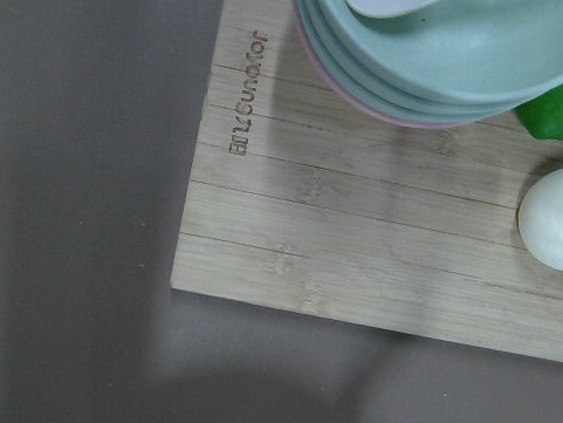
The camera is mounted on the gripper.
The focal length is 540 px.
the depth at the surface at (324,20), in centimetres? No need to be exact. 22 centimetres
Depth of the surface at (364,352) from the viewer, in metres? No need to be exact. 0.34 metres
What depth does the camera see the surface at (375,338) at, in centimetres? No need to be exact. 34 centimetres
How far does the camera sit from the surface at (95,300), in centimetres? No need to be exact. 33 centimetres
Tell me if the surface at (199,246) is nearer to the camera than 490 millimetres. Yep
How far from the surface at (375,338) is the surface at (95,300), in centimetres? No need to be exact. 17 centimetres
